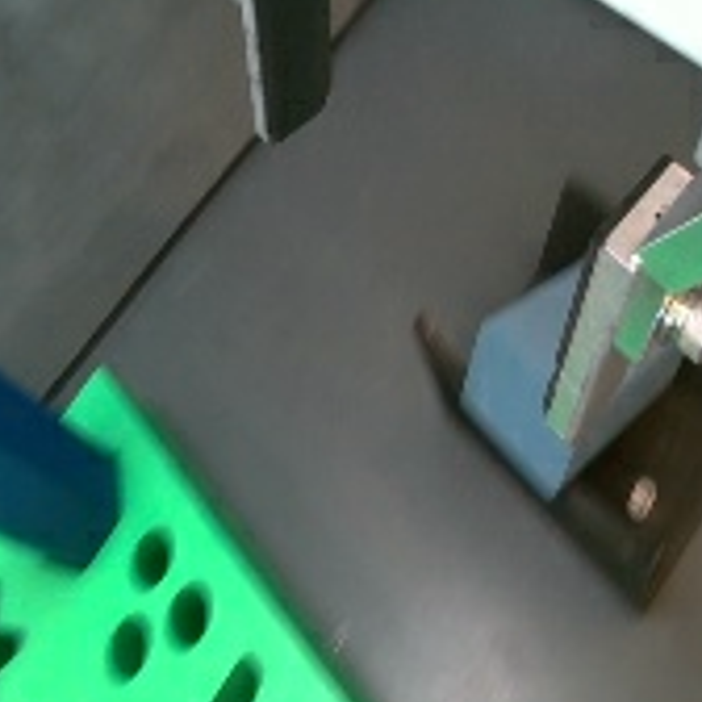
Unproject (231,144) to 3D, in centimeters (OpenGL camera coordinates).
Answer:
(-8.0, 10.5, -44.9)

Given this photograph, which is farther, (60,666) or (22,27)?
(22,27)

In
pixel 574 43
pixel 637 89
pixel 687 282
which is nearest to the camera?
pixel 687 282

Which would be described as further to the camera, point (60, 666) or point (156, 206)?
point (156, 206)

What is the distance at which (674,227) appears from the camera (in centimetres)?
9.8

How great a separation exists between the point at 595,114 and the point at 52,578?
0.353m

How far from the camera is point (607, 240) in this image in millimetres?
107

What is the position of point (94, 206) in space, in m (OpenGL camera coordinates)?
(-0.166, 0.070, -0.431)

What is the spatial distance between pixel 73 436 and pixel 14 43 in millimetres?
209

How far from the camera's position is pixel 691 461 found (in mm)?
291

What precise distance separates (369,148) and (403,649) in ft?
0.775

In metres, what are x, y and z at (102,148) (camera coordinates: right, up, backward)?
(-0.160, 0.098, -0.428)

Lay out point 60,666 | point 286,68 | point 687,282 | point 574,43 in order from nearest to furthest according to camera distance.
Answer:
point 687,282 → point 286,68 → point 60,666 → point 574,43

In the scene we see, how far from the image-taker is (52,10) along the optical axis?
0.412 metres

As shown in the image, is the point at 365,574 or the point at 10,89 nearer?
the point at 365,574

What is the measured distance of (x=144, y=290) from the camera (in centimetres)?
44.7

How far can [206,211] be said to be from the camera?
454 millimetres

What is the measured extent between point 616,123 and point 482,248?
3.76 inches

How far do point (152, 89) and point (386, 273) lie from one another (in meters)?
0.182

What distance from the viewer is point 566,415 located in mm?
132

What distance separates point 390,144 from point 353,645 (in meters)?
0.233

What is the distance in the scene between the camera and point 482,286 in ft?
1.199

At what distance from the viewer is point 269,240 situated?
1.400 ft
